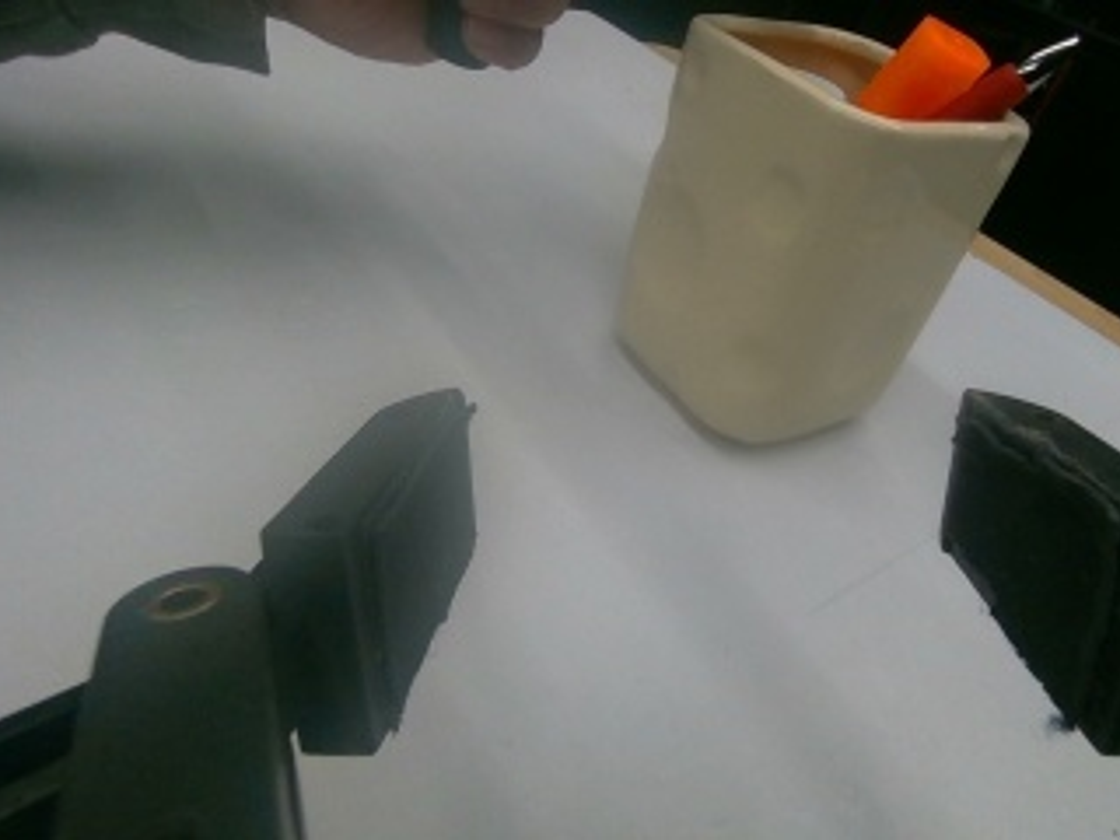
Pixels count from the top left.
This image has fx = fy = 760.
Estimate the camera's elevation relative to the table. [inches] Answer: 6.0
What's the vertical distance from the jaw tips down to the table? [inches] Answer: 3.1
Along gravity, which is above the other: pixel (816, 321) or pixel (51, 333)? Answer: pixel (816, 321)
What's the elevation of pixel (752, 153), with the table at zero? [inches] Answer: 3.5
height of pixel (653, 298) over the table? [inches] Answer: 1.2
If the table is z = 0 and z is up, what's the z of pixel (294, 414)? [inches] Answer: 0.0
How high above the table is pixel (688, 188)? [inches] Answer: 2.7
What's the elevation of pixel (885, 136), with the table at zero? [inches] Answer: 4.2
